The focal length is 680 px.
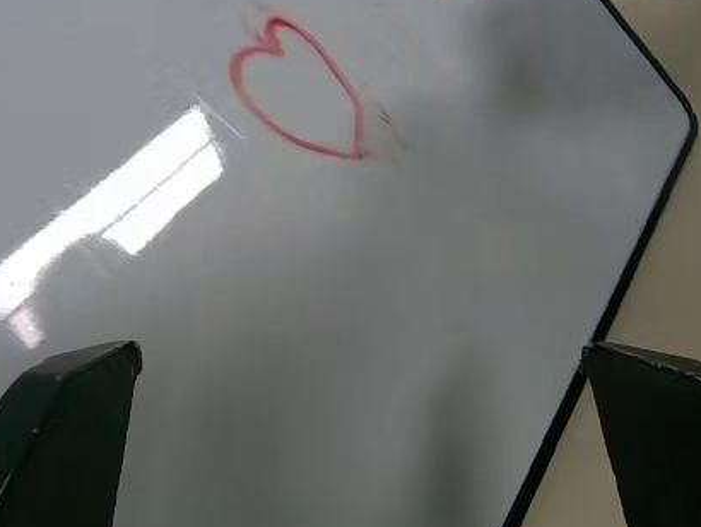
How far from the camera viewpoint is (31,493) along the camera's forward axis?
2.42 inches

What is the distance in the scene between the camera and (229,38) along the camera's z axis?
176mm

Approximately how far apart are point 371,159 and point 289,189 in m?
0.031

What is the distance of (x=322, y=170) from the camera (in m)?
0.179

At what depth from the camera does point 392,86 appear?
0.207 metres

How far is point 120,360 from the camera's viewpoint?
9.2cm

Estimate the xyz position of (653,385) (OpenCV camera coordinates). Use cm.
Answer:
(3.8, 1.5, 8.6)

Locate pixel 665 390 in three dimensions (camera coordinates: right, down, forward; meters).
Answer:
(0.038, 0.016, 0.083)

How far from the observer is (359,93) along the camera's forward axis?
197mm

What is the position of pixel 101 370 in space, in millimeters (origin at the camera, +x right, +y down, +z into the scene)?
(-32, 14, 83)

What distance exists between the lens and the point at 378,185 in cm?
19.0

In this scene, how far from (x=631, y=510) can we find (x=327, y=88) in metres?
0.136

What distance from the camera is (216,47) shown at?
0.567 ft

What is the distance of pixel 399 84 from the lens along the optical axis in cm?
20.9
